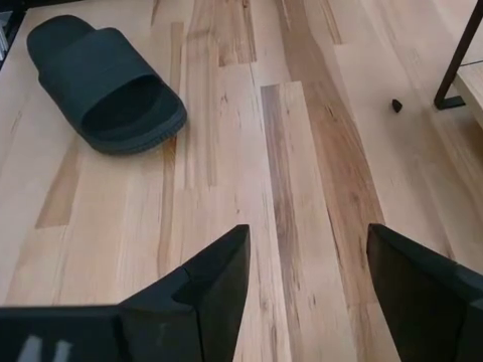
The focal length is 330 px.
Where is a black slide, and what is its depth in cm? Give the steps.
Pixel: (122, 109)
Endpoints: (65, 116), (137, 52)
Apparent span = sqrt((137 - 65)^2 + (116 - 52)^2) = 96 px
Real span: about 9.0 cm
Depth = focal length * real span / apparent span = 330 * 9.0 / 96 = 30.9 cm
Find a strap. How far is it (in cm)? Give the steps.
Pixel: (100, 61)
Endpoints: (54, 100), (133, 47)
Apparent span = sqrt((133 - 54)^2 + (100 - 47)^2) = 95 px
Real span: about 9.0 cm
Depth = focal length * real span / apparent span = 330 * 9.0 / 95 = 31.3 cm
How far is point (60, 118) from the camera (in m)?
0.350
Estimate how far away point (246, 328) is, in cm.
23.3
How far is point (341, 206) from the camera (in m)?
0.274
